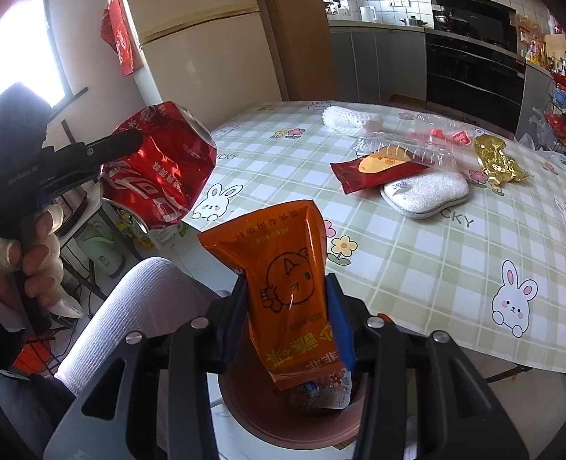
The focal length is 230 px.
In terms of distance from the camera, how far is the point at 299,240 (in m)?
0.127

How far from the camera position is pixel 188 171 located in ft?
0.547

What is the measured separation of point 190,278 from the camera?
38.8cm

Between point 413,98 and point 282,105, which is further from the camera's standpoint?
point 413,98

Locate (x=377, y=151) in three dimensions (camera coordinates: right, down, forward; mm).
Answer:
(148, -123, 320)

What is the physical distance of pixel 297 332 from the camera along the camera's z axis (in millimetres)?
110

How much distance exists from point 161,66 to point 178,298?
66.8cm

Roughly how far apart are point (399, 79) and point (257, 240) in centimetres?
225.6

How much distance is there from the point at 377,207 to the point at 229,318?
0.877 feet

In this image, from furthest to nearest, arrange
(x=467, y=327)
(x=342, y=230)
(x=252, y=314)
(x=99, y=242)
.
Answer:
(x=99, y=242) > (x=342, y=230) > (x=467, y=327) > (x=252, y=314)

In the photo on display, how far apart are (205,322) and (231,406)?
0.926 feet

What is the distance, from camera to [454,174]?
27.3 centimetres

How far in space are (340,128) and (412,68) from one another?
5.990 ft

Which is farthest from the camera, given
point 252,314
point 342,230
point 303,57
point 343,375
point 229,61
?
point 303,57

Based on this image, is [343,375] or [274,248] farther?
[343,375]

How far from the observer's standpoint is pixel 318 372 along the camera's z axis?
0.107 meters

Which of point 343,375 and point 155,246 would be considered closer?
point 343,375

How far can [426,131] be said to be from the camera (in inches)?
15.45

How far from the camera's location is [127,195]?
0.133 m

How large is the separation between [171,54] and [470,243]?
0.860 m

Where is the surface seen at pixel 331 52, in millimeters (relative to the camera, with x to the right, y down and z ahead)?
(233, -863, 833)

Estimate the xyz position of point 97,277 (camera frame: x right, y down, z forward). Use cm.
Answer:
(-114.1, 29.8, 101.9)

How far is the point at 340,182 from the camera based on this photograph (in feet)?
1.051
